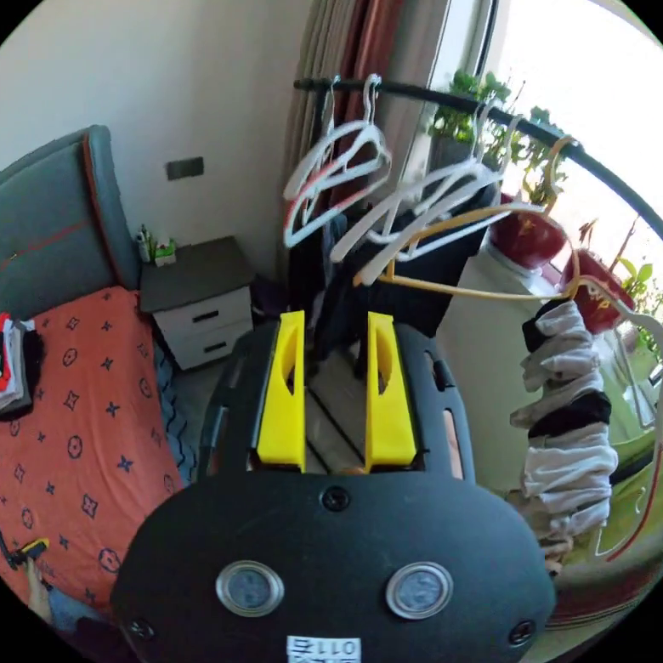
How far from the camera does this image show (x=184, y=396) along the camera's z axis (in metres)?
1.058

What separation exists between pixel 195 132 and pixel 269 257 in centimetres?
81.9

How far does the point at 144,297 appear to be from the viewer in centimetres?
78.8

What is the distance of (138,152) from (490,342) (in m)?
1.485

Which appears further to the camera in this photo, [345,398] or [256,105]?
[345,398]

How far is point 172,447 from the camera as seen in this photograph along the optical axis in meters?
0.702

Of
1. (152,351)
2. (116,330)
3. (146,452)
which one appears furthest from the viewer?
(152,351)

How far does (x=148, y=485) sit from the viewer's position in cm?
43.1

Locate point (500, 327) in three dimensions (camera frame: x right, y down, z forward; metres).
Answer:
(0.498, -0.003, 0.604)

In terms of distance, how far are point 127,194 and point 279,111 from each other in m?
0.766

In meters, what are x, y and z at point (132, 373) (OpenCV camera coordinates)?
(-0.639, 0.148, 0.606)

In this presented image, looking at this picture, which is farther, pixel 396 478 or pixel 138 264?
pixel 138 264

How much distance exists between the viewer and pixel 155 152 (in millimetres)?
639

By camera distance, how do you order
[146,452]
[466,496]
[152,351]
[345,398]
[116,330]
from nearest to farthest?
[466,496] < [146,452] < [116,330] < [152,351] < [345,398]

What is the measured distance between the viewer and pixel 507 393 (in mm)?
635

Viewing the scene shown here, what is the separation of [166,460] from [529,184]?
4.317 feet

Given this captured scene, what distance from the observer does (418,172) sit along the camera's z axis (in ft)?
2.294

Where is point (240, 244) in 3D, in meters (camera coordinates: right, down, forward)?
(-0.508, -0.475, 1.204)

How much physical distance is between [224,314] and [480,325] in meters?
1.014

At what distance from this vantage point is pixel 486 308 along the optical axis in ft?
2.059

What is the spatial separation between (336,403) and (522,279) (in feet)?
3.729

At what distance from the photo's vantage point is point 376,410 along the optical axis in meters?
0.072

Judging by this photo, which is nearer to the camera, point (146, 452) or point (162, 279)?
point (146, 452)
